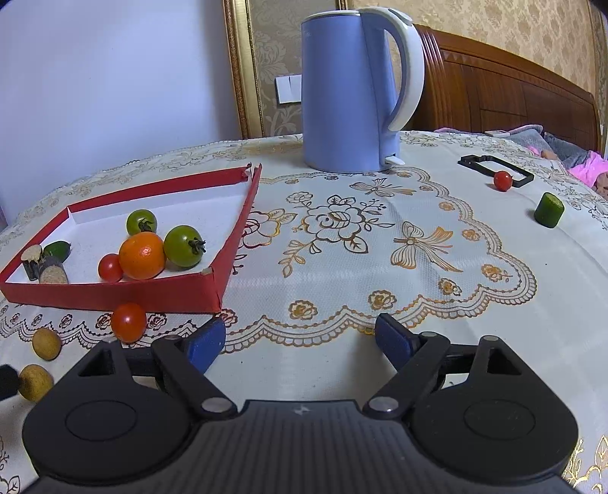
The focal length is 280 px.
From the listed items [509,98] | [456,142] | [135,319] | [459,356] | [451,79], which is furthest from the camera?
[509,98]

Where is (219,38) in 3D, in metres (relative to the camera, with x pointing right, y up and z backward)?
(-0.270, 0.708, -0.707)

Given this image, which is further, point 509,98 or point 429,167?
point 509,98

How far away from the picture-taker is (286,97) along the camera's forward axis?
791 millimetres

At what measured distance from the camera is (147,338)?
0.168 meters

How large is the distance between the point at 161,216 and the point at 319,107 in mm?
245

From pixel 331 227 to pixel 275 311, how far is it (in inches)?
4.28

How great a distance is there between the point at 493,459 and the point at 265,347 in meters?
0.140

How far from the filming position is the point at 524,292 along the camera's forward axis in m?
0.164

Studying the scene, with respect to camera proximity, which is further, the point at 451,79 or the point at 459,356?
the point at 451,79

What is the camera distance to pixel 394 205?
0.921 feet

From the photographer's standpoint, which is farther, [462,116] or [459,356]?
[462,116]

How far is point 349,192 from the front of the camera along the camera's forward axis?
12.48 inches

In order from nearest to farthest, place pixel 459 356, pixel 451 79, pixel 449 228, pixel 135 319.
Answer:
pixel 459 356 < pixel 135 319 < pixel 449 228 < pixel 451 79

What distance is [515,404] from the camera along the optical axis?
4.6 cm

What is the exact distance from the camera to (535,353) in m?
0.123

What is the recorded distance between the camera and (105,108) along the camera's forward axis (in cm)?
72.8

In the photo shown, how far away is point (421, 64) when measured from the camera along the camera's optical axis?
0.831 feet

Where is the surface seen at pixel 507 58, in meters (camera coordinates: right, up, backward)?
(0.926, 0.882, -0.788)

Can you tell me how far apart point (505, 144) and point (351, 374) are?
2.212 ft

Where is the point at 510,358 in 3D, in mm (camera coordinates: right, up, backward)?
(66, -33, -67)

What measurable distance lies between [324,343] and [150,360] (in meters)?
0.101

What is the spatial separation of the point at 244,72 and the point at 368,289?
802mm
